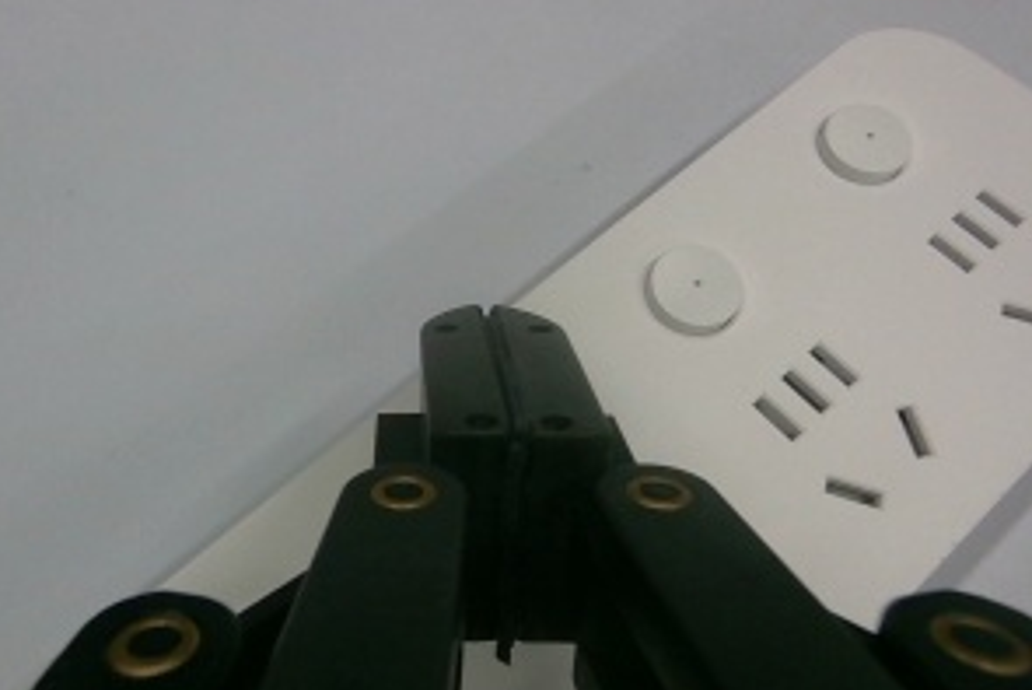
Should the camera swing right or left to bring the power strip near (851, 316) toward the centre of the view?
right
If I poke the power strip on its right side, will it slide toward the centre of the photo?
yes
